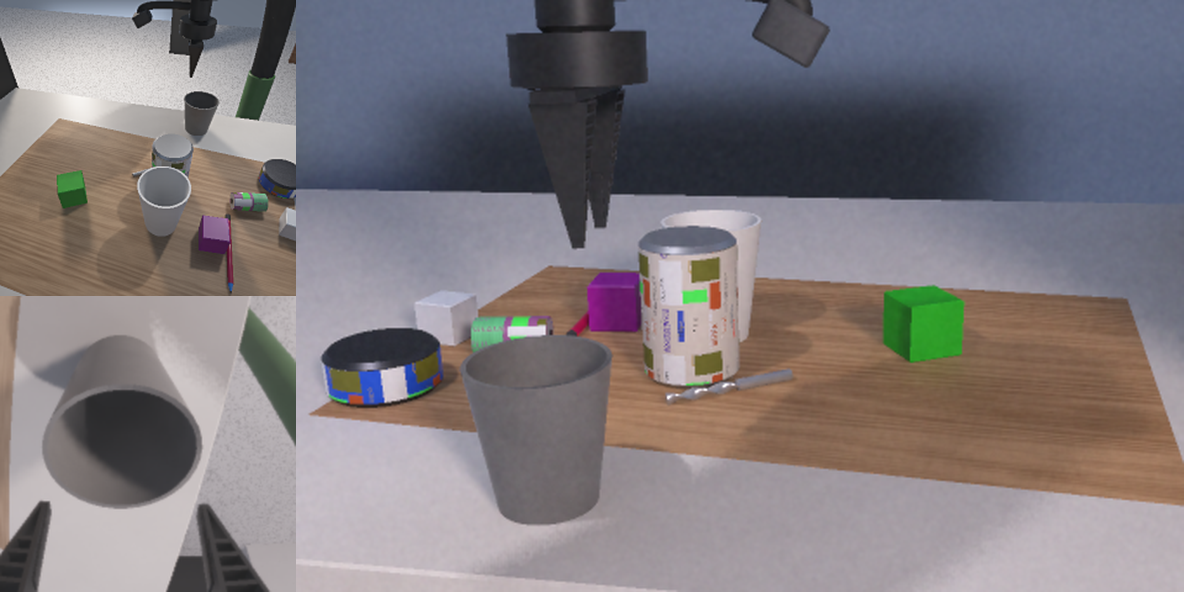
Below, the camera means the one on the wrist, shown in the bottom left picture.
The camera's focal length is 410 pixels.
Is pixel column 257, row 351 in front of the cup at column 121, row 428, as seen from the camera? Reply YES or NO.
NO
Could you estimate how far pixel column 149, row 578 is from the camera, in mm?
446 millimetres
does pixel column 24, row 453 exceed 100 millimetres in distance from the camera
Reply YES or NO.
YES
